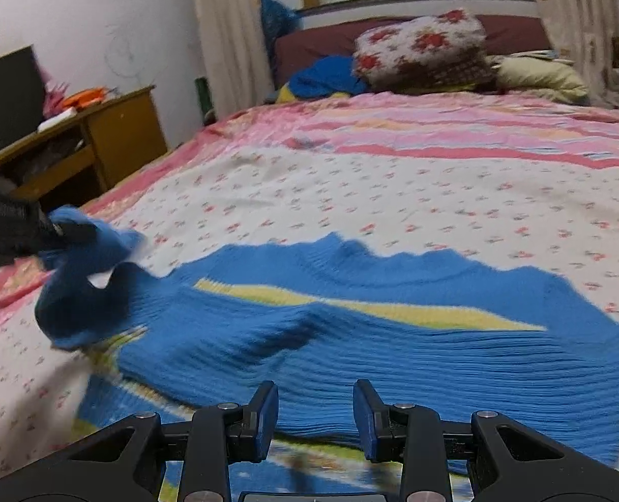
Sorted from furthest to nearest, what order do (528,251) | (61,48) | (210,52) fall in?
1. (210,52)
2. (61,48)
3. (528,251)

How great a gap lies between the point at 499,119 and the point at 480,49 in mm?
982

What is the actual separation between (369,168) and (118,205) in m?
0.482

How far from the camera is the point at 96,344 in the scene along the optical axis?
0.888 feet

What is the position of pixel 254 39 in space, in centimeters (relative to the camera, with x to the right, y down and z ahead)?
(-34.0, -132.9, 208.8)

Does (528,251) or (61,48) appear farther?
(61,48)

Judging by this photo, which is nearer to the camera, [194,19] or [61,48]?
[61,48]

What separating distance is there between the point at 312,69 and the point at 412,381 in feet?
6.655

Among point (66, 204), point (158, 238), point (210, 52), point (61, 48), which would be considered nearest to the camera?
point (158, 238)

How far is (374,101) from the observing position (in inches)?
40.97

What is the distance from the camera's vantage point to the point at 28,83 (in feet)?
3.855

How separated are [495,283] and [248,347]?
0.586 ft

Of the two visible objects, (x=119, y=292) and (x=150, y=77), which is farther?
(x=150, y=77)

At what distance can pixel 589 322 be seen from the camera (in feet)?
0.658

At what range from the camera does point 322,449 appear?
6.98 inches

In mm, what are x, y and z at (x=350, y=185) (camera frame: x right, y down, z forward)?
(53, -86, 493)

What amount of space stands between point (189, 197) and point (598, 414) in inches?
22.93

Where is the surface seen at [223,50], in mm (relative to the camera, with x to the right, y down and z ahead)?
(-535, -1269, 2095)

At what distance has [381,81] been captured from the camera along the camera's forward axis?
1.541m

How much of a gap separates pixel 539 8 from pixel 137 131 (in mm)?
2070

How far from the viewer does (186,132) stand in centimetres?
233.9

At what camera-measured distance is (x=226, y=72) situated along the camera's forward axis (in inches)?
84.68

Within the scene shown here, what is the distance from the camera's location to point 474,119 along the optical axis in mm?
717
